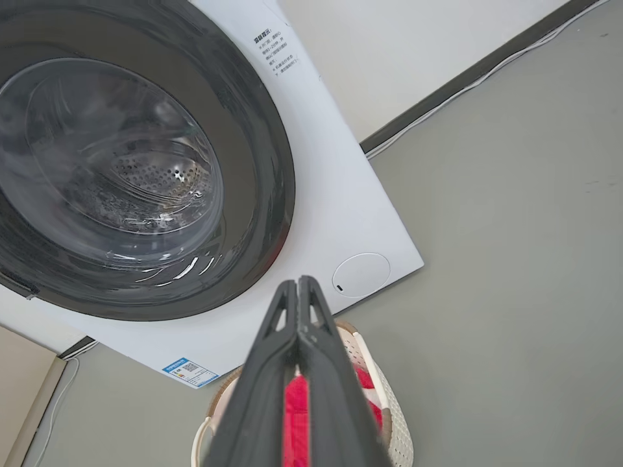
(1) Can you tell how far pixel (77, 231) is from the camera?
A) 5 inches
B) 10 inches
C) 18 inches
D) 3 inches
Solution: C) 18 inches
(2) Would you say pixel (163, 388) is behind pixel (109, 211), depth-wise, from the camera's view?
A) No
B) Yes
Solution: B) Yes
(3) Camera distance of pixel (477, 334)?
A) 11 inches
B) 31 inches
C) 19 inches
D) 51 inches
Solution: C) 19 inches
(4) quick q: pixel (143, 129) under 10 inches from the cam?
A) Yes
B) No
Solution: B) No
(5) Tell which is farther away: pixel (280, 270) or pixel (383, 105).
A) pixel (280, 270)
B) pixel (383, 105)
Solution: B) pixel (383, 105)
